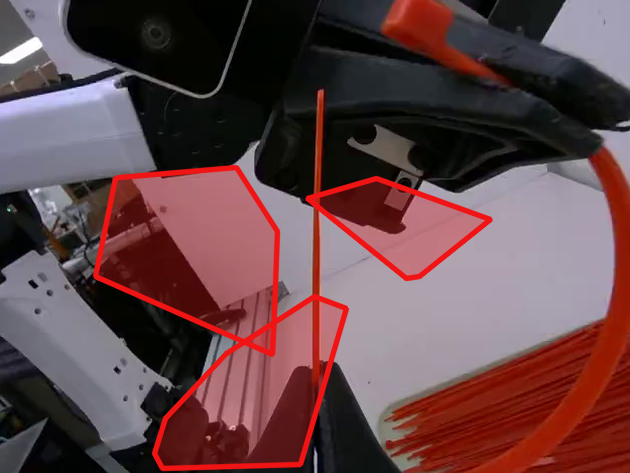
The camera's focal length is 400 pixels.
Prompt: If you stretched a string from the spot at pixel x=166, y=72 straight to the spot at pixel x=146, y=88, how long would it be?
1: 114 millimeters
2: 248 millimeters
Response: 1: 114 millimeters

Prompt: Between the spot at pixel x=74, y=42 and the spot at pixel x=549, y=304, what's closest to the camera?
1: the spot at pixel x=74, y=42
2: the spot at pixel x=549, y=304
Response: 1: the spot at pixel x=74, y=42

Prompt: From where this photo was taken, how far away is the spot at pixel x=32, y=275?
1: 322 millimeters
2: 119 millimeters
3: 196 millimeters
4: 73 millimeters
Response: 1: 322 millimeters

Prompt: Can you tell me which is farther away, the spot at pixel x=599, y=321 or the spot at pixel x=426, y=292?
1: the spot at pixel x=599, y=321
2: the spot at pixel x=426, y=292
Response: 2: the spot at pixel x=426, y=292

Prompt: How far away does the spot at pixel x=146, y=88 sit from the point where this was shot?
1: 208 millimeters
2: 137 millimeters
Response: 1: 208 millimeters

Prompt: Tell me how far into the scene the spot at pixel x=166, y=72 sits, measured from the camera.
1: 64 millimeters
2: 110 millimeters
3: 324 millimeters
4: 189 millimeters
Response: 2: 110 millimeters

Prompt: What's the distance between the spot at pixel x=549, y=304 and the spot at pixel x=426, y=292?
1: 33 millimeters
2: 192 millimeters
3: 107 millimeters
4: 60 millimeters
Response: 2: 192 millimeters

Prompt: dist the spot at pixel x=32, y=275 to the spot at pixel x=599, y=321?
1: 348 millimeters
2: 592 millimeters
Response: 2: 592 millimeters

